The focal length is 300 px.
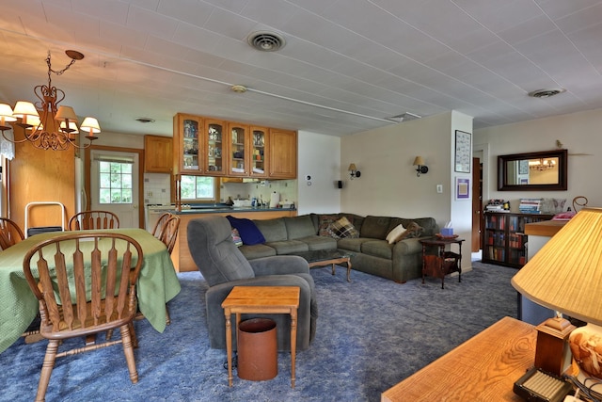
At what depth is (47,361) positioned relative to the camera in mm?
1636

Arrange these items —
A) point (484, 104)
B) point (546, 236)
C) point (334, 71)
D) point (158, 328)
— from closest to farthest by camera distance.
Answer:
point (546, 236) → point (158, 328) → point (334, 71) → point (484, 104)

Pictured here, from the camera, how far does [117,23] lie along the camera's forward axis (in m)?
2.08

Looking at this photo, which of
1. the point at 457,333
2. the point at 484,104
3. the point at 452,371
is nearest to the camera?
the point at 452,371

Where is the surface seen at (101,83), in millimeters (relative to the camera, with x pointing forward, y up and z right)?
(3205, 1258, -2139)

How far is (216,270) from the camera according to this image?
2.09 meters

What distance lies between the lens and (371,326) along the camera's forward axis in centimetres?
260

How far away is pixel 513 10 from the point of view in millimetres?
1957

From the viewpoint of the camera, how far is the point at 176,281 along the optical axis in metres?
2.53

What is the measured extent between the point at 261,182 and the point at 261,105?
2420 millimetres

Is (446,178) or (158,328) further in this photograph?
(446,178)

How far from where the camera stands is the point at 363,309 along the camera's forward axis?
299 cm

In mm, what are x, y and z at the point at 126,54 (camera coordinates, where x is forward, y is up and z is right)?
(2533, 1241, -1476)

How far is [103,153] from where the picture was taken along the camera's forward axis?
5.84 metres

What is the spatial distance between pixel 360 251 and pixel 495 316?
192cm

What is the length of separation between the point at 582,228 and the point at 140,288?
2.31 metres

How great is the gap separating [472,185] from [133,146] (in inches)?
254

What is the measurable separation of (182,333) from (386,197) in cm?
391

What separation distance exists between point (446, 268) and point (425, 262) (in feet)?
0.82

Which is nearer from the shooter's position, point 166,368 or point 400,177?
point 166,368

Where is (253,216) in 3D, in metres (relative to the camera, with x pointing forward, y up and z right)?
(5.25, -0.26, -0.83)

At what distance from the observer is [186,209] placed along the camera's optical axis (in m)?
4.90

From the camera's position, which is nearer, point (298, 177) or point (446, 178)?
point (446, 178)
